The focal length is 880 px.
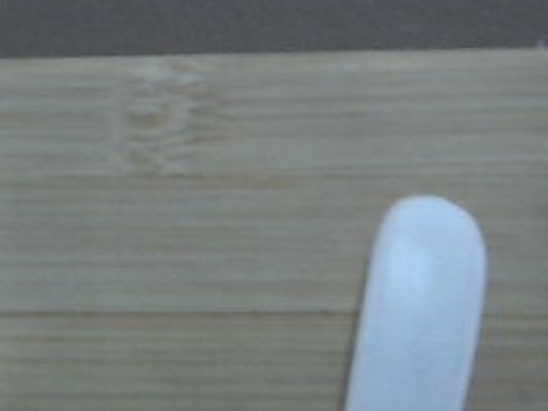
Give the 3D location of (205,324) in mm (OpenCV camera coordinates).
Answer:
(-11, 19, 141)

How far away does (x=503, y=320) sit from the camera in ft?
0.454

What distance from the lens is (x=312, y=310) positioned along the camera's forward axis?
0.459 ft

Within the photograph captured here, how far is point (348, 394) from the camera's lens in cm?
13.8

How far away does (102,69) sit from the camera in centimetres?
13.8

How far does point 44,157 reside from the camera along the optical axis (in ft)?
0.459

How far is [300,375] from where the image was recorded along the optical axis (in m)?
0.141

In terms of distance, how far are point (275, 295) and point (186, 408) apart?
0.023 m

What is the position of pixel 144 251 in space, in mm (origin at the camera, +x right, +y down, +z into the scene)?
(-21, 7, 141)

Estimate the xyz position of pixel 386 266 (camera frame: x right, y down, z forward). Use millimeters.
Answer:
(16, 9, 130)

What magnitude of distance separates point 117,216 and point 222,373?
0.030 m

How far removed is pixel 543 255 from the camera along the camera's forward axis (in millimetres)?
137

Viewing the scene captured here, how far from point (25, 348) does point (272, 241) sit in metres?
0.044

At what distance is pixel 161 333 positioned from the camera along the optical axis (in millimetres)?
142

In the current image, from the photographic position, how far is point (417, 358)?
0.134m

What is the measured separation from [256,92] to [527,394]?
0.063 metres

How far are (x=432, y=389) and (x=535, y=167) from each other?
0.121 feet
